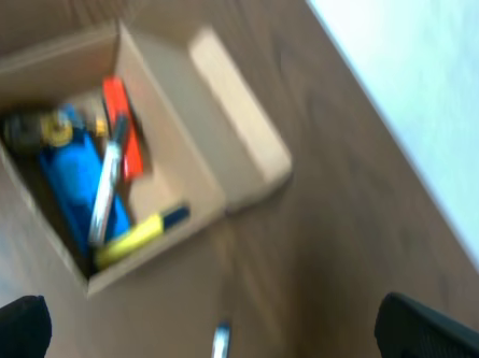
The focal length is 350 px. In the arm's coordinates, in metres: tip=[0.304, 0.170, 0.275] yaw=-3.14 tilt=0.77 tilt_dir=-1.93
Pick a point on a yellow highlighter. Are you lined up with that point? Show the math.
Yellow highlighter: pixel (160, 222)
Spot straight below the gripper: (117, 298)
Error right in the picture ≈ 0.036 m
Error up in the picture ≈ 0.077 m
Picture right, in the arm's axes = (cos(yaw), sin(yaw)) = (cos(-3.14), sin(-3.14)) = (-1.000, -0.002)
Picture up, in the arm's axes = (-sin(yaw), cos(yaw)) = (0.002, -1.000)
Move = error right · picture right + error up · picture up = 0.036 · (-1.000, -0.002) + 0.077 · (0.002, -1.000) = (-0.036, -0.077) m
Target = tip + move = (0.304, 0.170) + (-0.036, -0.077) = (0.268, 0.093) m
Distance to move = √((-0.036)² + (-0.077)²) = 0.085 m
Lined up (within 0.02 m)? 0.085 ≥ 0.02, so no
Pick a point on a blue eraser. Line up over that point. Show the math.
Blue eraser: pixel (72, 162)
Spot straight below the gripper: (117, 298)
Error right in the picture ≈ -0.057 m
Error up in the picture ≈ 0.129 m
Picture right, in the arm's axes = (cos(yaw), sin(yaw)) = (cos(-3.14), sin(-3.14)) = (-1.000, -0.002)
Picture up, in the arm's axes = (-sin(yaw), cos(yaw)) = (0.002, -1.000)
Move = error right · picture right + error up · picture up = -0.057 · (-1.000, -0.002) + 0.129 · (0.002, -1.000) = (0.057, -0.129) m
Target = tip + move = (0.304, 0.170) + (0.057, -0.129) = (0.361, 0.041) m
Distance to move = √(0.057² + (-0.129)²) = 0.141 m
Already lined up (within 0.02 m)? 0.141 ≥ 0.02, so no
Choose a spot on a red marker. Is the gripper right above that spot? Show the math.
Red marker: pixel (112, 85)
Spot straight below the gripper: (117, 298)
Error right in the picture ≈ -0.027 m
Error up in the picture ≈ 0.212 m
Picture right, in the arm's axes = (cos(yaw), sin(yaw)) = (cos(-3.14), sin(-3.14)) = (-1.000, -0.002)
Picture up, in the arm's axes = (-sin(yaw), cos(yaw)) = (0.002, -1.000)
Move = error right · picture right + error up · picture up = -0.027 · (-1.000, -0.002) + 0.212 · (0.002, -1.000) = (0.027, -0.212) m
Target = tip + move = (0.304, 0.170) + (0.027, -0.212) = (0.331, -0.042) m
Distance to move = √(0.027² + (-0.212)²) = 0.214 m
Lined up (within 0.02 m)? 0.214 ≥ 0.02, so no
